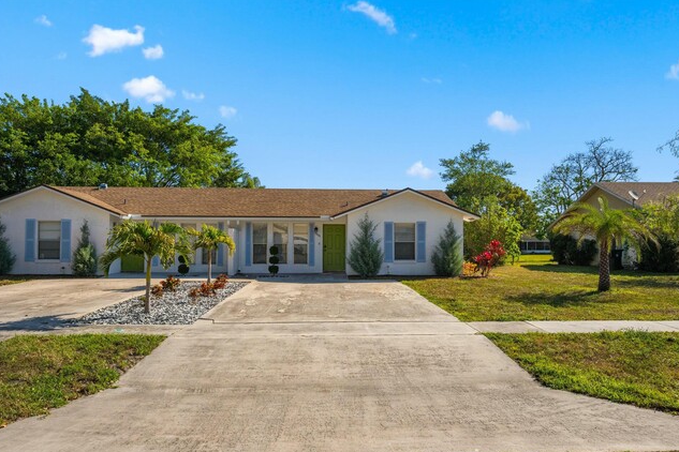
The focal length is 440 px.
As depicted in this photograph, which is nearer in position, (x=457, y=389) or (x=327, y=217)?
(x=457, y=389)

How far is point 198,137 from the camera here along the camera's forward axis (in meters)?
37.0

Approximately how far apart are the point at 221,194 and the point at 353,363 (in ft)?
58.8

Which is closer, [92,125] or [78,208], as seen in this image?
[78,208]

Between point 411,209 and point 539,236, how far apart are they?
30.9m

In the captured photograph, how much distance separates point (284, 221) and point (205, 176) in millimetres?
17310

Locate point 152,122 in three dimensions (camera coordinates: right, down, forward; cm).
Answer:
(-1407, -780, 3329)

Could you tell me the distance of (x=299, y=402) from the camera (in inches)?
205

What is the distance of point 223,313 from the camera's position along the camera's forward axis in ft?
34.1

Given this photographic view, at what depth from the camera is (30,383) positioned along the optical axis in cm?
562

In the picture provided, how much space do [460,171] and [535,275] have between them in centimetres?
3405

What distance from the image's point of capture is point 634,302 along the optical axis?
12.2m

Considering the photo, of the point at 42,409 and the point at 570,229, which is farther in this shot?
the point at 570,229

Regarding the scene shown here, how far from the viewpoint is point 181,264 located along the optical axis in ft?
64.5

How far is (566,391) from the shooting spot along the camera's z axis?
5566mm

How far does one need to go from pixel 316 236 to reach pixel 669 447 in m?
16.9

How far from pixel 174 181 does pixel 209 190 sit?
11.5 metres

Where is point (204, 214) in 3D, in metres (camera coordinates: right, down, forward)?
(-6.03, -0.50, 19.70)

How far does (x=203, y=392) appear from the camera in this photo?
5525 mm

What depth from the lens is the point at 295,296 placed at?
1323 centimetres

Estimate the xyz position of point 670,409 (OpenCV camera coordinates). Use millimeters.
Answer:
(3752, 2083, 4997)

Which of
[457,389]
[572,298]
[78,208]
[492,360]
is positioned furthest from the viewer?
[78,208]

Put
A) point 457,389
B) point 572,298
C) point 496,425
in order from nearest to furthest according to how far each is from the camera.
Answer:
point 496,425 < point 457,389 < point 572,298
